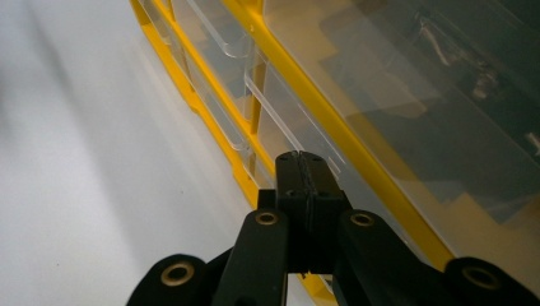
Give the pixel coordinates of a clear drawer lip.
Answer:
[274, 106]

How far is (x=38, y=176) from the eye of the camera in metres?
0.28

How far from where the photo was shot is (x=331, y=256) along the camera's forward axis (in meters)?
0.08

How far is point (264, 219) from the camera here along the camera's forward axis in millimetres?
75

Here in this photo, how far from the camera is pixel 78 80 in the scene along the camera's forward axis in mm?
335

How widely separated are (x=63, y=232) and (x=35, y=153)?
0.10m

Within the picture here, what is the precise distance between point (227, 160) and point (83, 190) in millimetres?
150

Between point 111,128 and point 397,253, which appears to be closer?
point 397,253

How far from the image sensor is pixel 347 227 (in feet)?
0.23

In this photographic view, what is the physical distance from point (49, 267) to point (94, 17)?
321mm

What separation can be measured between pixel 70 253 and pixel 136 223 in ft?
0.20

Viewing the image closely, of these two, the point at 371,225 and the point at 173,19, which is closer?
the point at 371,225

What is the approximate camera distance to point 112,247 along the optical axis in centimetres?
26.3

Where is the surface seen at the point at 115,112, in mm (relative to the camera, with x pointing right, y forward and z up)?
(-181, 322, 47)

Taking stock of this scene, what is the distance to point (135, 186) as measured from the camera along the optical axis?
0.29m

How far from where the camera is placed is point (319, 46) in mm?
100

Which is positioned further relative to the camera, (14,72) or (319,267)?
(14,72)

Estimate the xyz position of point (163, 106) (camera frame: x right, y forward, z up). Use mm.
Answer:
(-127, 331, 56)
